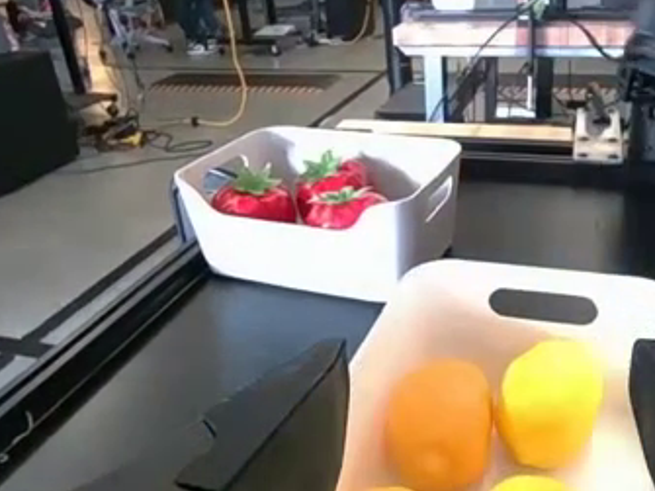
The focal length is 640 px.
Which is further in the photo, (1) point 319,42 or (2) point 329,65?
(1) point 319,42

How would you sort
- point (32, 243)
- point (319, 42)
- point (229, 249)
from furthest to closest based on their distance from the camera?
point (319, 42) → point (32, 243) → point (229, 249)

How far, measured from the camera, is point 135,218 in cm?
296.4

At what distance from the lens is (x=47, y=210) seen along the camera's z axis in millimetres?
3140

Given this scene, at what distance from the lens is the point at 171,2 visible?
5.254 meters

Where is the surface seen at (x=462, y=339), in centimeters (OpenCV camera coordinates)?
(7.5, 5.2, 34.2)

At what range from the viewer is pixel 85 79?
4.284 meters

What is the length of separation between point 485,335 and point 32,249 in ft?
9.006

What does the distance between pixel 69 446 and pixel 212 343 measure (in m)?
0.106

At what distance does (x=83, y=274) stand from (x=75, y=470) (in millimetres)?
2305

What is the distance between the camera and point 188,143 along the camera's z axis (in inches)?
147.29

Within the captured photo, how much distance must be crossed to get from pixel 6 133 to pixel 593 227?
3417mm

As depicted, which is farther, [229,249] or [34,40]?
[34,40]

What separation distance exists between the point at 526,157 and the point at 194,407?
434 mm

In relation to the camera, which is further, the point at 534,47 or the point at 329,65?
the point at 329,65

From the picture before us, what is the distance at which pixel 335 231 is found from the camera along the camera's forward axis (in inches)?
17.23

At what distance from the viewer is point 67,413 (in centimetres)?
39.5

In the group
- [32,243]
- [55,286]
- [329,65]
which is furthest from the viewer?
[329,65]

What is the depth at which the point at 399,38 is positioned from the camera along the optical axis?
5.525 feet

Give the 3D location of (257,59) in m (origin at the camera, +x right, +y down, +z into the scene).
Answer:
(-0.536, -1.496, 5.317)

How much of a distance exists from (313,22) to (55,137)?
2536 millimetres

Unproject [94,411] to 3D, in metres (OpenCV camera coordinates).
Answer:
(-0.132, 0.097, 0.393)

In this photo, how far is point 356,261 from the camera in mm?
443
